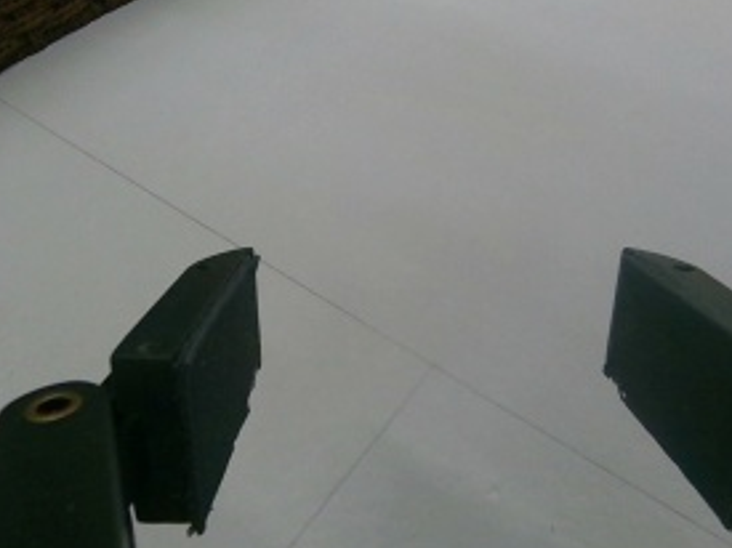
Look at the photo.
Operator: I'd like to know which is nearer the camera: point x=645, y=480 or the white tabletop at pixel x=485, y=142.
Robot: Point x=645, y=480.
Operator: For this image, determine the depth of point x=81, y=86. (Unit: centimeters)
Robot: About 30.0 centimeters.
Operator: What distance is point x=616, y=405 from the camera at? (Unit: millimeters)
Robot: About 167 millimeters.
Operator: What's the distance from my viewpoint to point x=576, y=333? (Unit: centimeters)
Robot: About 18.3 centimeters.
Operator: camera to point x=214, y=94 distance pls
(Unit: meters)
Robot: About 0.284 meters.
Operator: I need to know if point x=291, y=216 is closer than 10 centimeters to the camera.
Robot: No.
